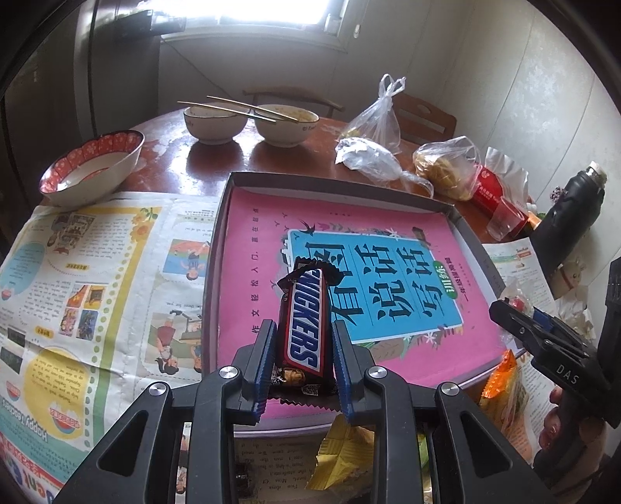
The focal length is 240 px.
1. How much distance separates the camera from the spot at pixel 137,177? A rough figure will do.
Approx. 0.25 metres.
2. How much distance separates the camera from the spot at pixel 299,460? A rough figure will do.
Approx. 0.11 metres.
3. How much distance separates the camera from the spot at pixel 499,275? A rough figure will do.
Approx. 0.22 metres.
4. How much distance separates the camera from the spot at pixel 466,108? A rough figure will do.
Approx. 0.82 metres.
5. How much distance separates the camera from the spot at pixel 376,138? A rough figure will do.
Approx. 0.41 metres.
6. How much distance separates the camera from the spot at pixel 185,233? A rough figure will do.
Approx. 0.21 metres.
